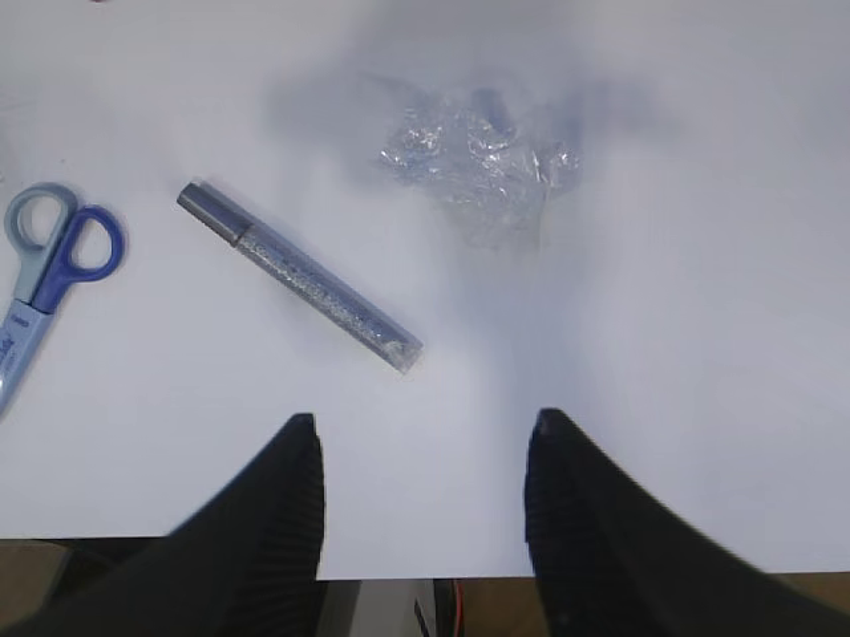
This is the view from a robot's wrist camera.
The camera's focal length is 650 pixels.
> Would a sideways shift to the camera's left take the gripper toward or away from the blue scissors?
toward
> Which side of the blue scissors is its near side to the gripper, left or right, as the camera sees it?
right
